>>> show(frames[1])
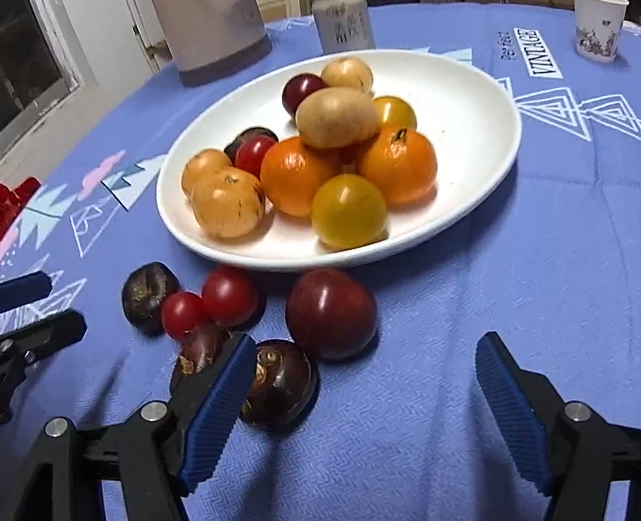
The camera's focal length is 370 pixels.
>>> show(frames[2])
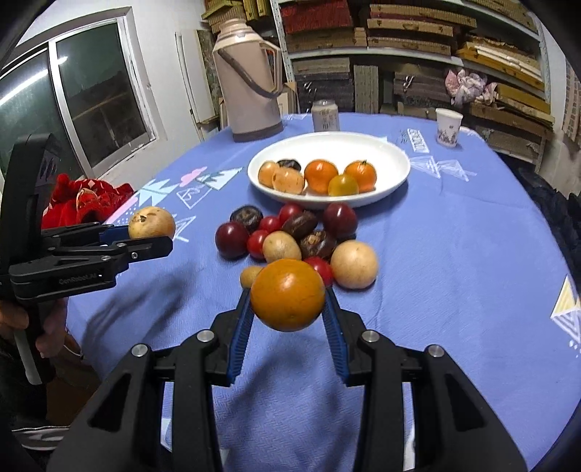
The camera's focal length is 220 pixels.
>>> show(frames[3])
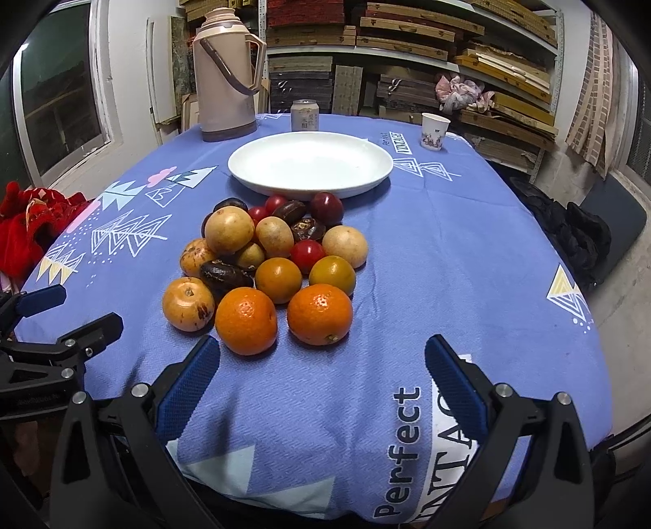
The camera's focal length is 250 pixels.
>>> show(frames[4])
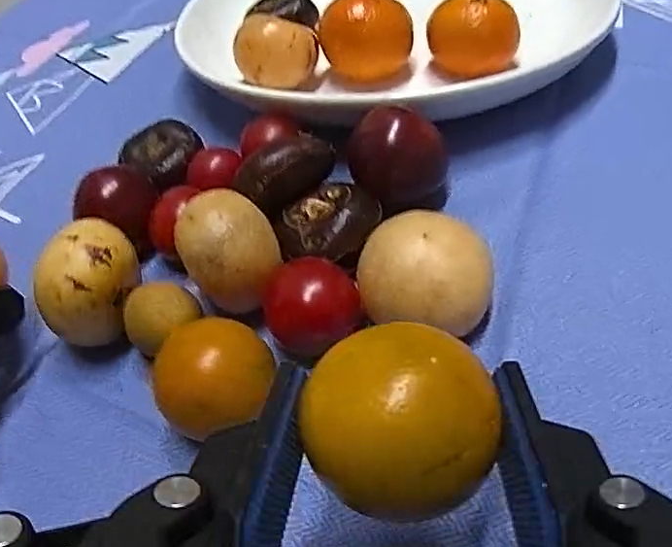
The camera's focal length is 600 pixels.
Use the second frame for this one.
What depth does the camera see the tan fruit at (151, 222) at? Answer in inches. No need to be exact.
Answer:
6 in.
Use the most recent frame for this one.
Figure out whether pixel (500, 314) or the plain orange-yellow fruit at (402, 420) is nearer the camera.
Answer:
The plain orange-yellow fruit at (402, 420).
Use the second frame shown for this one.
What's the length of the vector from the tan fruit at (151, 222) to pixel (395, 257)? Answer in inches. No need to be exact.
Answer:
9 in.
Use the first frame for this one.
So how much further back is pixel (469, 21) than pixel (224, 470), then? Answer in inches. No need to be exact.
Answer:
11 in.
